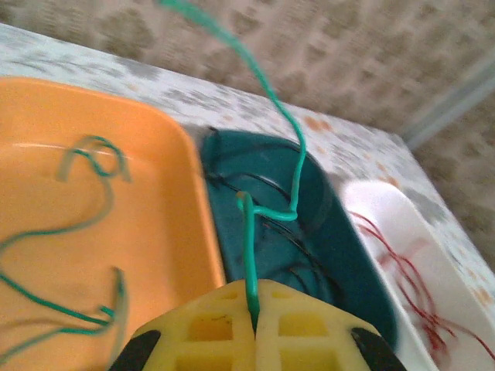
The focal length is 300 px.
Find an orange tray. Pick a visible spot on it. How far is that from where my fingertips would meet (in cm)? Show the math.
Where the fingertips would meet: at (255, 296), depth ~ 9.4 cm
Orange tray: at (155, 194), depth ~ 28.7 cm
Ahead = object depth - fingertip depth = 28.7 - 9.4 = 19.3 cm
Right of the fingertips ~ -9.2 cm
Down from the fingertips ~ -2.6 cm
Straight-line distance = sqrt(ahead**2 + right**2 + down**2) = sqrt(19.3**2 + (-9.2)**2 + (-2.6)**2) = 21.5 cm
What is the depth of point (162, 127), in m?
0.263
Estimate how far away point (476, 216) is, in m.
0.668
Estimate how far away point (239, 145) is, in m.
0.322
